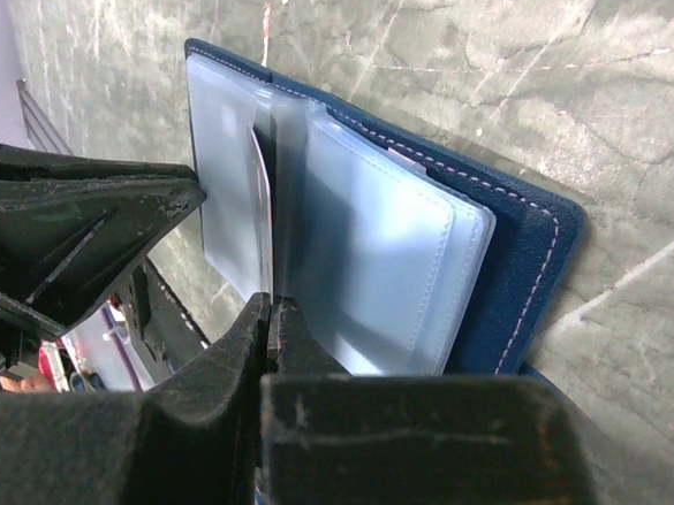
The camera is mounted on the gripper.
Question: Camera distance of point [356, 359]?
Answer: 15.4 cm

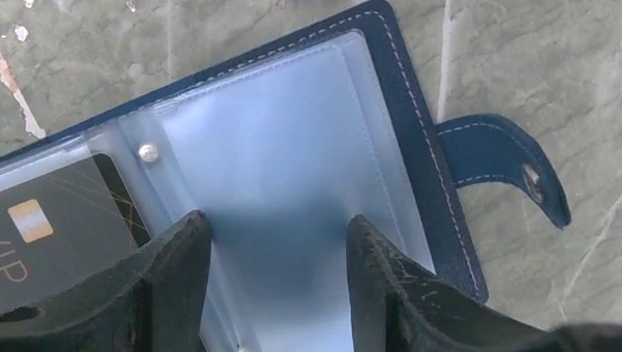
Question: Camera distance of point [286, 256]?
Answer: 15.7 cm

